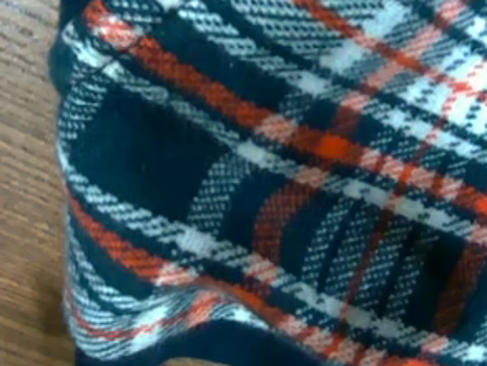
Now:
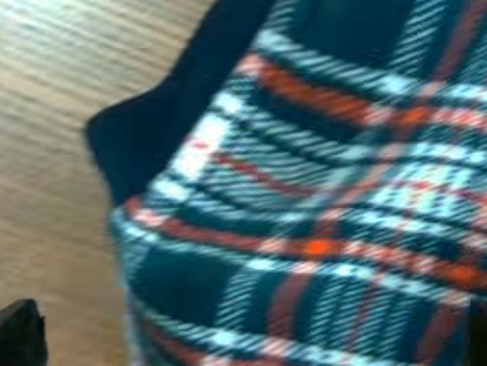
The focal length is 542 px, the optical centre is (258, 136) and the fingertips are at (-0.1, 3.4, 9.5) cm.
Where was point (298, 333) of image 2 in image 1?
[287, 264]
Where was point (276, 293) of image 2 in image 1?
[267, 205]
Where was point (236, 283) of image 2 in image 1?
[217, 175]
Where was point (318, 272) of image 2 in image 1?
[324, 186]
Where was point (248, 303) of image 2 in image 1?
[229, 208]
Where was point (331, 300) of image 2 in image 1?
[333, 228]
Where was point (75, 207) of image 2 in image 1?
[2, 69]
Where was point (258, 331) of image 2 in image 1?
[240, 243]
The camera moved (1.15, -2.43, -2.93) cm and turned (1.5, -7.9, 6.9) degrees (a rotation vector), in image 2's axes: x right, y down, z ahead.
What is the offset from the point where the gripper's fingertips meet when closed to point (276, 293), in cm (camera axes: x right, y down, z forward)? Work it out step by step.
Match in image 1: (267, 205)
Lens distortion: small
Without the rotation = (267, 205) rotated by (-1.5, 7.9, -6.9) degrees = (352, 214)
Parallax in y = 214 - 293 = -79 px
Pixels from centre = 214 - 136 = 78 px
Depth = (focal length × move down - pixels from centre × move ahead) / parallax = (542 × (-2.43) - 78 × (-2.93)) / (-79) = (-1317.06 - (-228.54)) / (-79) = -1088.52 / (-79) = 13.8 cm
Right of the camera = (x - centre x) × depth / focal length = (276 - 258) × 13.8 / 542 = 0.5 cm
Down from the camera = (y - centre y) × depth / focal length = (293 - 136) × 13.8 / 542 = 4.0 cm
From the fingertips = (right, down, depth) - fingertips = (0.5, 4.0, 13.8) - (-0.1, 3.4, 9.5) = (0.6, 0.6, 4.3) cm
Between the fingers? no
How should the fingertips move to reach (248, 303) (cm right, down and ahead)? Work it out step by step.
Match in image 1: (229, 208)
Lens distortion: small
Without the rotation = (229, 208) rotated by (-1.5, 7.9, -6.9) degrees = (314, 221)
Parallax in y = 221 - 303 = -82 px
Pixels from centre = 221 - 136 = 85 px
Depth = (focal length × move down - pixels from centre × move ahead) / parallax = (542 × (-2.43) - 85 × (-2.93)) / (-82) = (-1317.06 - (-249.05)) / (-82) = -1068.01 / (-82) = 13.0 cm
Right of the camera = (x - centre x) × depth / focal length = (248 - 258) × 13.0 / 542 = -0.2 cm
Down from the camera = (y - centre y) × depth / focal length = (303 - 136) × 13.0 / 542 = 4.0 cm
From the fingertips = (right, down, depth) - fingertips = (-0.2, 4.0, 13.0) - (-0.1, 3.4, 9.5) = (-0.1, 0.6, 3.5) cm
Between the fingers? no
